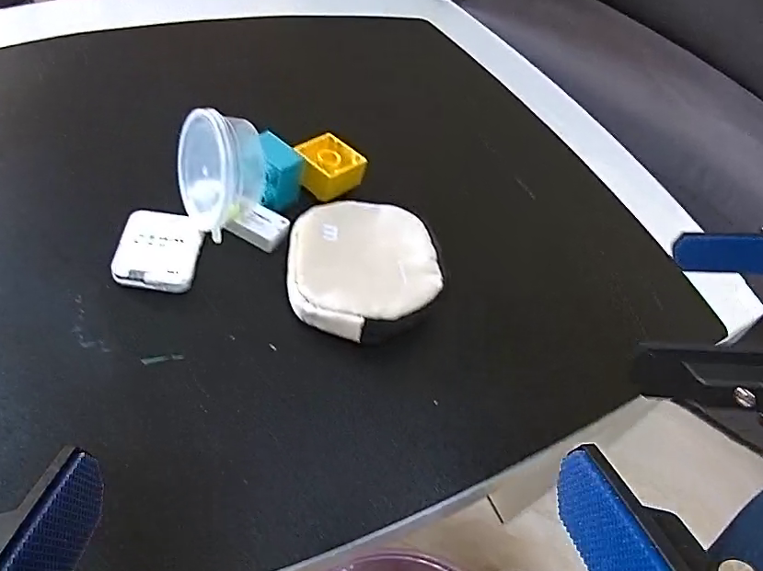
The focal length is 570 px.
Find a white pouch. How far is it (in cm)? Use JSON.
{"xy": [366, 271], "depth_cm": 27.2}
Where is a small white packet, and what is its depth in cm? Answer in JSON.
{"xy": [262, 227], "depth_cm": 29.2}
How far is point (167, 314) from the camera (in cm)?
25.7
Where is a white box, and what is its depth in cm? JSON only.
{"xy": [156, 262], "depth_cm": 26.3}
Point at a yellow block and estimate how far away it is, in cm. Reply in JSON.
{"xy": [334, 163], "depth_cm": 31.9}
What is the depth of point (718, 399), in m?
0.130
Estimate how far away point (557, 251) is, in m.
0.346
